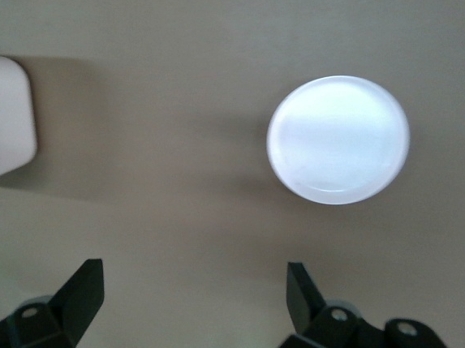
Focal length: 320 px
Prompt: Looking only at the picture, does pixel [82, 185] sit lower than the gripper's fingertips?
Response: no

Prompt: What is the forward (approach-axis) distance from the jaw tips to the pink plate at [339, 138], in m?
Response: roughly 0.290 m

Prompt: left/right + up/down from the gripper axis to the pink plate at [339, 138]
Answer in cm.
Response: right: 18.6 cm and up: 5.0 cm

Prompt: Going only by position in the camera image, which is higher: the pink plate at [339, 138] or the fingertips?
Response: the pink plate at [339, 138]

